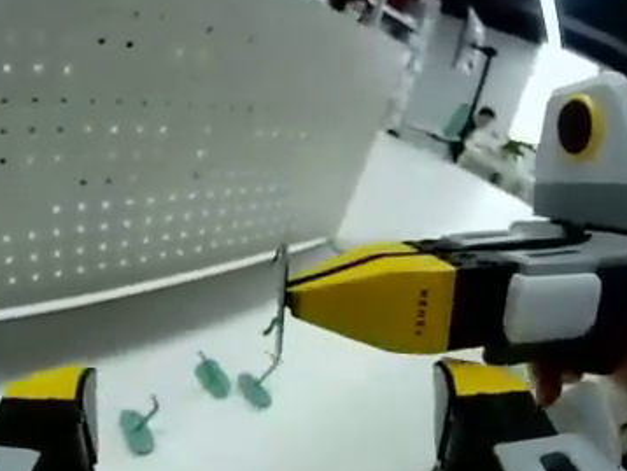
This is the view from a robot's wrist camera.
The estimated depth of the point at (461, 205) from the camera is 1.250 m.
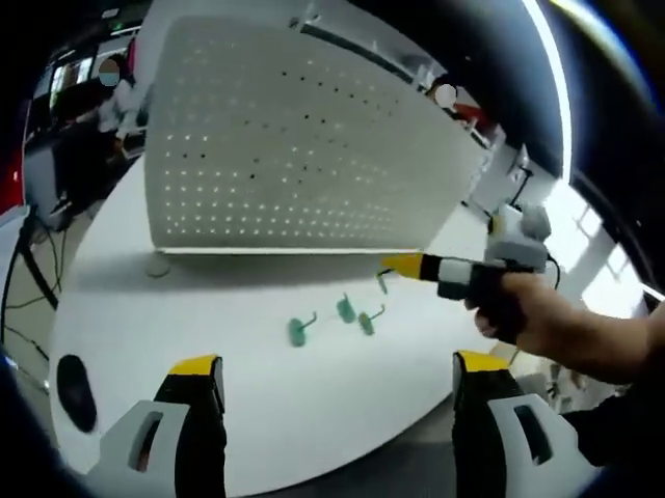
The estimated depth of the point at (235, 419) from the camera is 0.184 m.
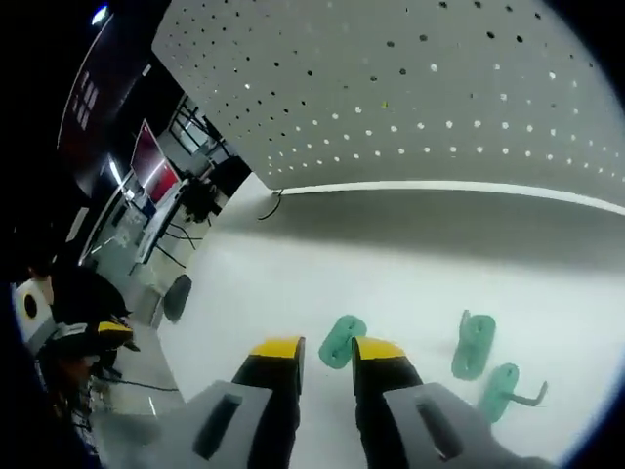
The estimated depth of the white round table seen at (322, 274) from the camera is 0.206 m.
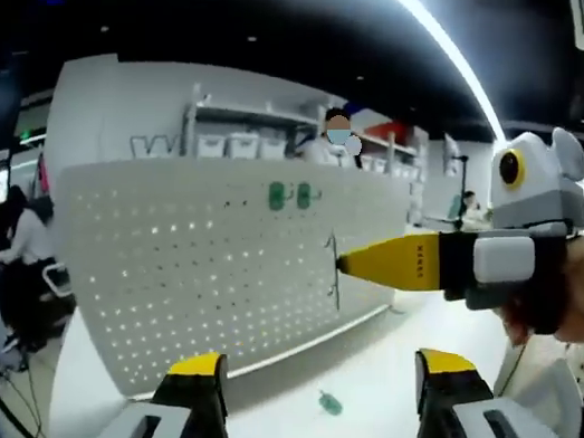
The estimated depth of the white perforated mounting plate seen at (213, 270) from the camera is 0.323 m.
